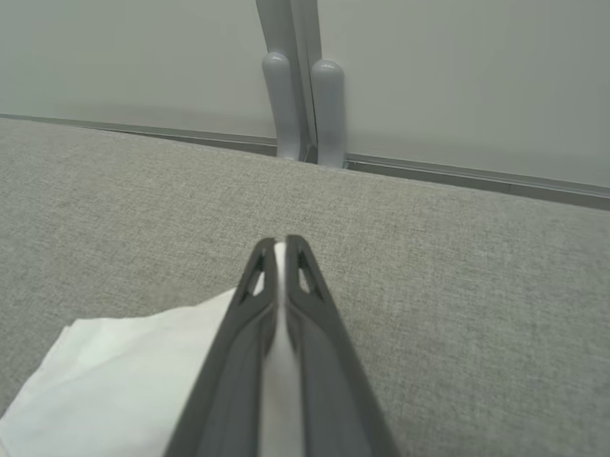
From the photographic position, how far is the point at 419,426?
0.134m

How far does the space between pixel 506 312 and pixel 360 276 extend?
6.0cm

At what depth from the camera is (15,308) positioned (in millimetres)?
165

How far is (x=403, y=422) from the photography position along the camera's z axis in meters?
0.135

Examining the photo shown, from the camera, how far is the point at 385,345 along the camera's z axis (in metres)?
0.151

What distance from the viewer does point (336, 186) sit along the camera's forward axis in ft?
0.676

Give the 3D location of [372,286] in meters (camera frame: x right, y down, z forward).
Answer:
(0.030, 0.026, 0.167)

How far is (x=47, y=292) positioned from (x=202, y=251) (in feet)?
0.264

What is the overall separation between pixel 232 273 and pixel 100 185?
4.52 inches

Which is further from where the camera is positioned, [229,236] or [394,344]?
[229,236]

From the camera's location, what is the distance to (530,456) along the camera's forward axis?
12.9cm

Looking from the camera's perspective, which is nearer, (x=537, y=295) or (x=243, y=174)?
(x=537, y=295)

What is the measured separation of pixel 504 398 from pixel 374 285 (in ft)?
0.201

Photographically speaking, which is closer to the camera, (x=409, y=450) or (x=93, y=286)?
(x=409, y=450)

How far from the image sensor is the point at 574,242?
0.582ft

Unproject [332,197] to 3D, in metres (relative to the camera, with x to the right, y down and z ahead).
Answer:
(0.015, -0.017, 0.201)

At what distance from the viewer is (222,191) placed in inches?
8.16

